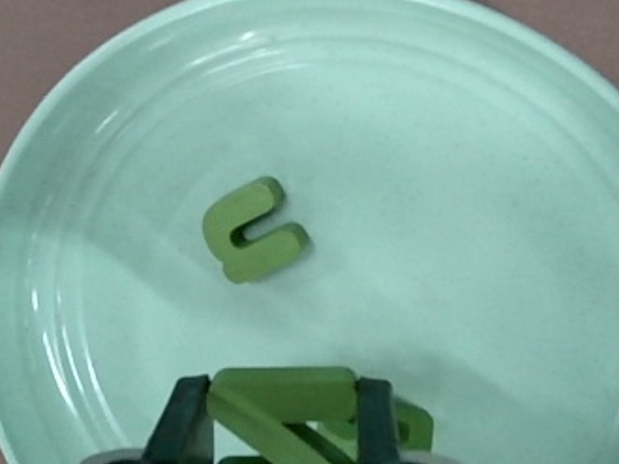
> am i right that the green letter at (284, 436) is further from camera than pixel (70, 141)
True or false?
false
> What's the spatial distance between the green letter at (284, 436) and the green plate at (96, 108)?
95 millimetres
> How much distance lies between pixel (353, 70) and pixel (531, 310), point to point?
79 millimetres
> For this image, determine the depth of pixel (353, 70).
181 millimetres
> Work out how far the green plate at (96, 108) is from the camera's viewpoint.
188 millimetres
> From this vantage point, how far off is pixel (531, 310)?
193 millimetres
